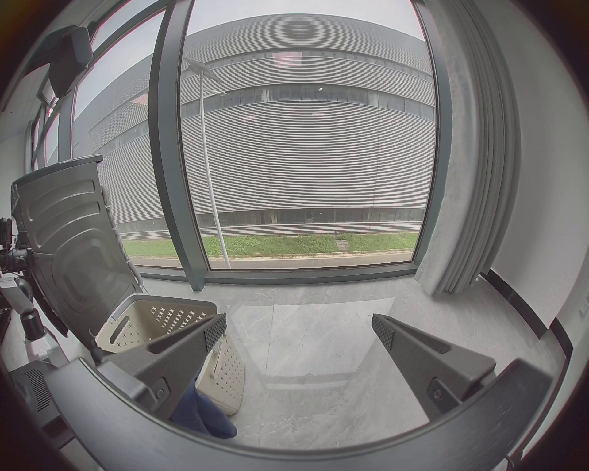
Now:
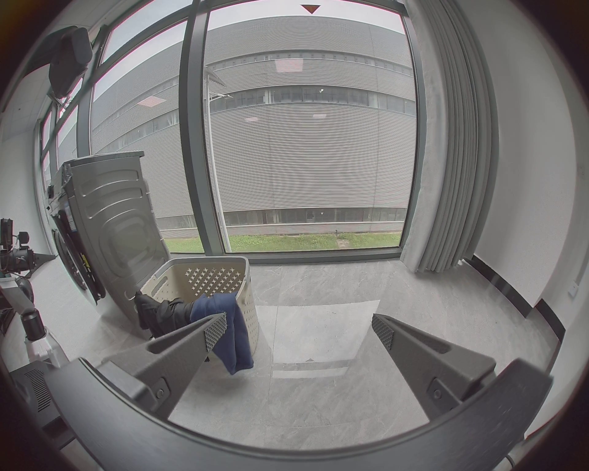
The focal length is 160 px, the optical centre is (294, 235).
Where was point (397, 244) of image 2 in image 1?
[408, 257]
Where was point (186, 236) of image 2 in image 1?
[165, 249]
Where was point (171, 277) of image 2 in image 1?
[133, 316]
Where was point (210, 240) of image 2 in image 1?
[189, 257]
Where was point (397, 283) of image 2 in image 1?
[412, 309]
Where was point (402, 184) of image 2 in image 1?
[419, 189]
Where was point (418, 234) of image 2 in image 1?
[439, 251]
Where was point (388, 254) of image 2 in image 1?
[400, 271]
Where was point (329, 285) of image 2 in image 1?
[332, 315]
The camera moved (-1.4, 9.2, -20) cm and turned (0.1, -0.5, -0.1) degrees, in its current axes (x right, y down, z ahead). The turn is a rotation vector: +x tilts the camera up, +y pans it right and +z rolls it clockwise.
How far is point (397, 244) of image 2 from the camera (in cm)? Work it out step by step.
Match in image 1: (408, 257)
Lens distortion: too large to triangulate
Depth ~ 118.8 cm
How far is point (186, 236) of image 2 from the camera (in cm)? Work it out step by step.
Match in image 1: (165, 249)
Lens distortion: too large to triangulate
Depth ~ 111.7 cm
